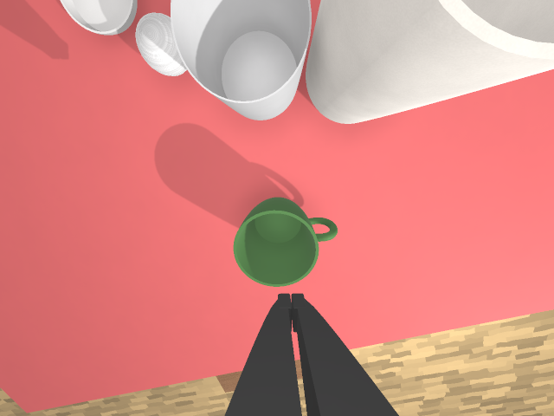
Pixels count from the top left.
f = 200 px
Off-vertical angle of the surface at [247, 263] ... 1 degree
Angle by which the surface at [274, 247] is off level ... 78 degrees
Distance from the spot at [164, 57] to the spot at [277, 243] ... 27.9 centimeters
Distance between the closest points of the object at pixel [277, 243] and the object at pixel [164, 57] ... 18.6 centimeters
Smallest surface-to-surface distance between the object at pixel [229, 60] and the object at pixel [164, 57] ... 2.8 centimeters
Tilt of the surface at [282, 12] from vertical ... 0 degrees
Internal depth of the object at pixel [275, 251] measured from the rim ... 9.3 centimeters
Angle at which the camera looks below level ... 73 degrees
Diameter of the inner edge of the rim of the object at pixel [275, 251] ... 9.2 centimeters
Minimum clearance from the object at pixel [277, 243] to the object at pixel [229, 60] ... 10.2 centimeters
